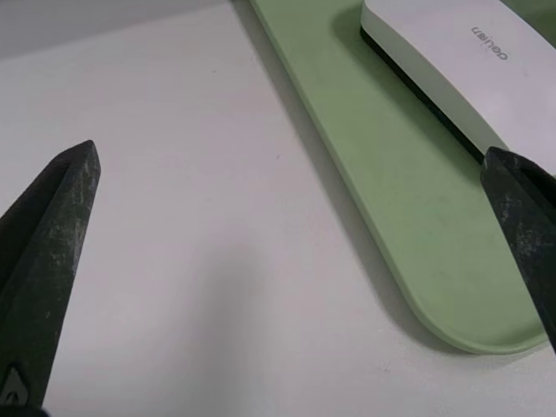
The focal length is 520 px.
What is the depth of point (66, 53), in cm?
27.6
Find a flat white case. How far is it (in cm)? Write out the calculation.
Location: (486, 66)
Edge pixels: (440, 113), (529, 25)
Span in pixels = sqrt((529 - 440)^2 + (113 - 25)^2) = 125 px
Physical span ≈ 6.2 cm
Distance = focal length * physical span / span in pixels = 520 * 6.2 / 125 = 25.8 cm
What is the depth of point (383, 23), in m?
0.255
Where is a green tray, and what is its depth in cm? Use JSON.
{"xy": [378, 206], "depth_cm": 23.6}
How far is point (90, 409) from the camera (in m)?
0.194
